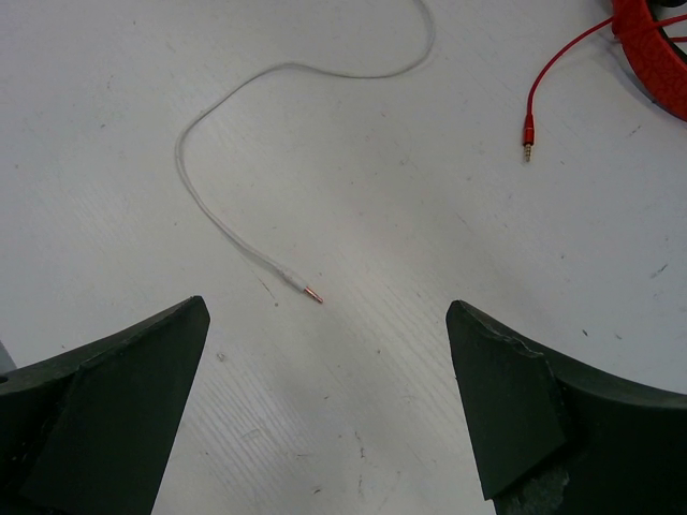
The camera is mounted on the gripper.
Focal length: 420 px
pixel x=158, y=387 z-depth: 11.2cm
sensor-to-pixel x=294, y=300 distance: 27.5cm
viewer distance to pixel x=589, y=264: 28.0cm
pixel x=287, y=390 distance from pixel x=158, y=387: 15.8cm
nearest pick (pixel x=287, y=390, pixel x=101, y=116): pixel x=287, y=390
measured depth of pixel x=91, y=53: 31.6cm
